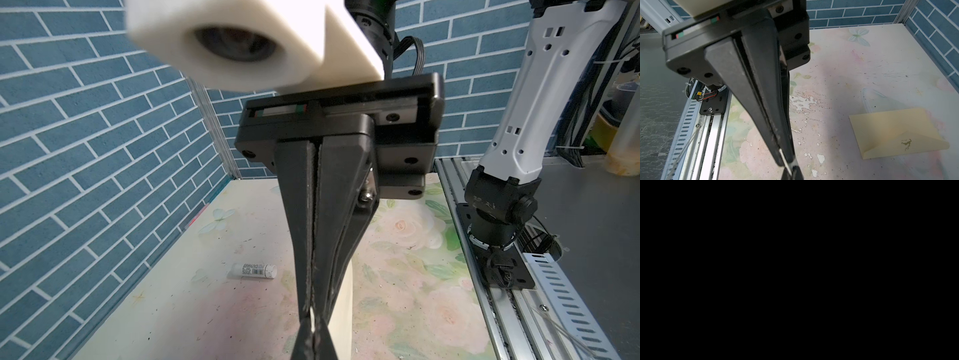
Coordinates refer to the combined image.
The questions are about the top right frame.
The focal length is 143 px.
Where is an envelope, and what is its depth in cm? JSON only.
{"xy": [896, 132], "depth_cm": 38.7}
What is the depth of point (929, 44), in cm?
56.6
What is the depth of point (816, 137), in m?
0.38
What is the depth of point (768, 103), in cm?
8.6
